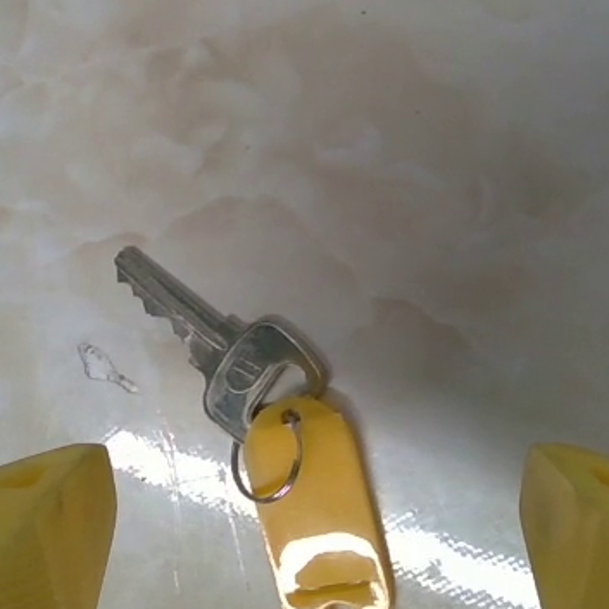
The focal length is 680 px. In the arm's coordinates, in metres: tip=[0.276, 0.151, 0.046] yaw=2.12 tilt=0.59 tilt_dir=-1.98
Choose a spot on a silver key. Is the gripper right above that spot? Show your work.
Silver key: pixel (238, 356)
Where the gripper would land: (388, 411)
Error right in the image ≈ -0.031 m
Error up in the image ≈ 0.009 m
Image right, in the arm's axes = (cos(yaw), sin(yaw)) = (cos(2.12), sin(2.12)) = (-0.522, 0.853)
Image up, in the arm's axes = (-sin(yaw), cos(yaw)) = (-0.853, -0.522)
Move = error right * image right + error up * image up = -0.031 * (-0.522, 0.853) + 0.009 * (-0.853, -0.522) = (0.009, -0.031) m
New position = tip + move = (0.276, 0.151) + (0.009, -0.031) = (0.285, 0.120) m
Length of the move = sqrt(0.009^2 + (-0.031)^2) = 0.032 m
Lined up (within 0.02 m)? 0.032 >= 0.02, so no
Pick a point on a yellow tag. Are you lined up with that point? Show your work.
Yellow tag: pixel (323, 537)
Where the gripper would land: (388, 411)
Error right in the image ≈ -0.012 m
Error up in the image ≈ -0.023 m
Image right, in the arm's axes = (cos(yaw), sin(yaw)) = (cos(2.12), sin(2.12)) = (-0.522, 0.853)
Image up, in the arm's axes = (-sin(yaw), cos(yaw)) = (-0.853, -0.522)
Move = error right * image right + error up * image up = -0.012 * (-0.522, 0.853) + (-0.023) * (-0.853, -0.522) = (0.026, 0.002) m
New position = tip + move = (0.276, 0.151) + (0.026, 0.002) = (0.302, 0.153) m
Length of the move = sqrt(0.026^2 + 0.002^2) = 0.026 m
Lined up (within 0.02 m)? 0.026 >= 0.02, so no
